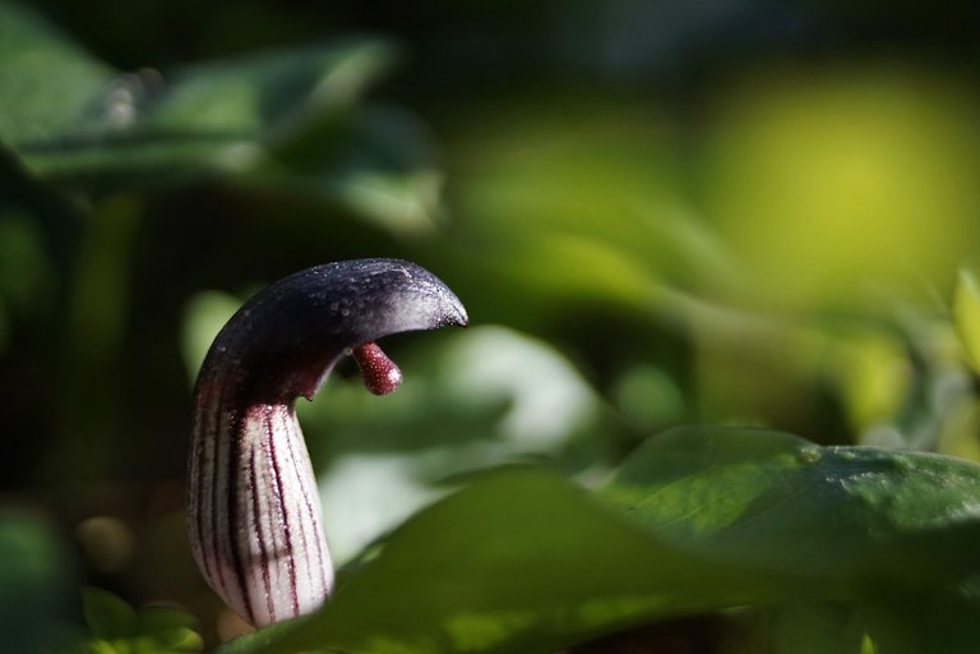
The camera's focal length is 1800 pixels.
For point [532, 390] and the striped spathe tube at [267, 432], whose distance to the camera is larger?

The more distant is point [532, 390].

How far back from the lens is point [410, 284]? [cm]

Close to 19.6cm.

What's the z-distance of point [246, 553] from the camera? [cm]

Maybe 20.3cm.

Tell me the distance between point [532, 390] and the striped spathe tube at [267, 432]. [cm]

I get 9.3cm.

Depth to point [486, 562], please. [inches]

Roughly 7.1in.

